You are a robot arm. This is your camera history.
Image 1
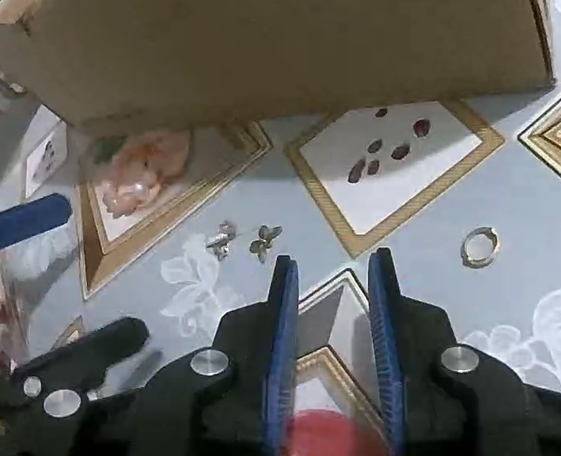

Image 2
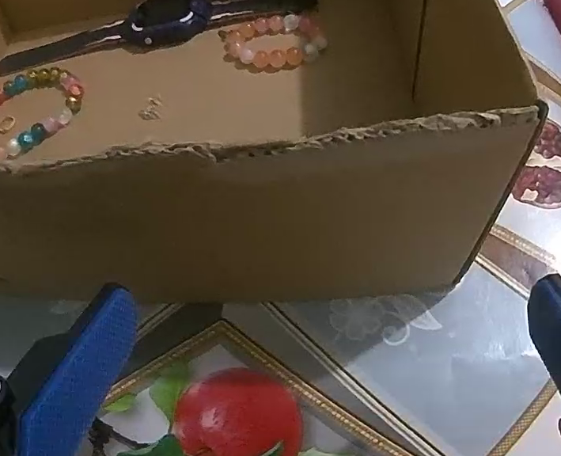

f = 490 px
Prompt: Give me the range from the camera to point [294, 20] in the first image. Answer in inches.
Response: It's roughly 6.1 inches from the lens.

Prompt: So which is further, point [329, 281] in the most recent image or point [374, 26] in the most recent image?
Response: That's point [374, 26] in the most recent image.

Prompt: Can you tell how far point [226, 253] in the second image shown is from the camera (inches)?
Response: Roughly 6.2 inches.

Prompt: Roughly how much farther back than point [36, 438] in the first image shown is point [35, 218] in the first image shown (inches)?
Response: I'd say 6.6 inches.

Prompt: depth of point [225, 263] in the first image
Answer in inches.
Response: Around 8.0 inches.

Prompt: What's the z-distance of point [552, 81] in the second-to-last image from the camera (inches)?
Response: Point [552, 81] in the second-to-last image sits about 5.7 inches away.

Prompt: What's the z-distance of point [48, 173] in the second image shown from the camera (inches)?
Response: It's roughly 4.5 inches from the lens.

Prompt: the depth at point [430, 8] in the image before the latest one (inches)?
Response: About 5.2 inches from the camera.

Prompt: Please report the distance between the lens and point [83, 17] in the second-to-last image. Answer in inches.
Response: I'd estimate 7.3 inches.

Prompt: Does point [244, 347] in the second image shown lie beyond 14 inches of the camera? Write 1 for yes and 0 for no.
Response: 0

